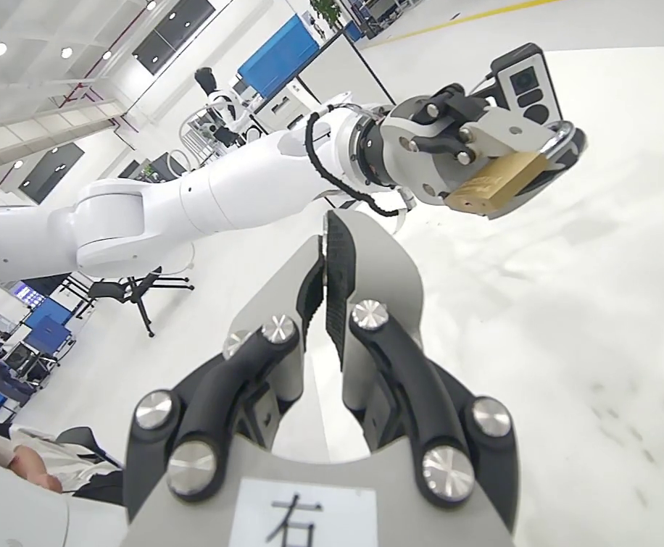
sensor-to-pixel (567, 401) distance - 26.0 centimetres
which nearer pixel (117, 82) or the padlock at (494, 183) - The padlock at (494, 183)
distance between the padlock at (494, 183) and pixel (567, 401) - 18.4 centimetres
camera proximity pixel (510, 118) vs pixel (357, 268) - Pixel (357, 268)
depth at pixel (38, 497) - 30.1 centimetres
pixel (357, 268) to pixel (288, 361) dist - 3.2 centimetres
